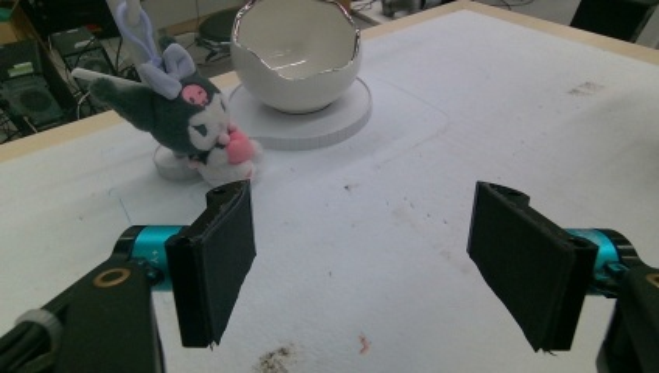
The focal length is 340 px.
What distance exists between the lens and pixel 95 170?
33.1 cm

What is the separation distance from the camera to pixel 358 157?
0.334 metres

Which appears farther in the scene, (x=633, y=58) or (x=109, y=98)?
(x=633, y=58)

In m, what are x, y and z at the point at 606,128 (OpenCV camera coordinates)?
(0.299, -0.063, 0.361)

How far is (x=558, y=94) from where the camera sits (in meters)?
0.415

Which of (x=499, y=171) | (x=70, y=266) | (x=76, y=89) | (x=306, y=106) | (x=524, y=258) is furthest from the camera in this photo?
(x=76, y=89)

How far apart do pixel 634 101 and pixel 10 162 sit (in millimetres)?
696

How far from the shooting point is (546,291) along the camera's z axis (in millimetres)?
73

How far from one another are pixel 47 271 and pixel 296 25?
327 millimetres

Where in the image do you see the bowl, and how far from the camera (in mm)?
[297,47], 399 mm

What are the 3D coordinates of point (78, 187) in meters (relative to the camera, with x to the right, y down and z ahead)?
(-0.235, 0.000, 0.313)

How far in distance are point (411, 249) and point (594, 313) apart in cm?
12.2

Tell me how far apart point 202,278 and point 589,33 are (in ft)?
2.367

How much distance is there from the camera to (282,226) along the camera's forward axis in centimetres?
27.4

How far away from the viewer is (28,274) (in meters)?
0.247

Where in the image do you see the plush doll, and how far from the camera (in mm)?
(187,126), 248 mm

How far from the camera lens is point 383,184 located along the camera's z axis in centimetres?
30.7

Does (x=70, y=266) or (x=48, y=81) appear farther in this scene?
(x=48, y=81)

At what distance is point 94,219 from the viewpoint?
284 mm
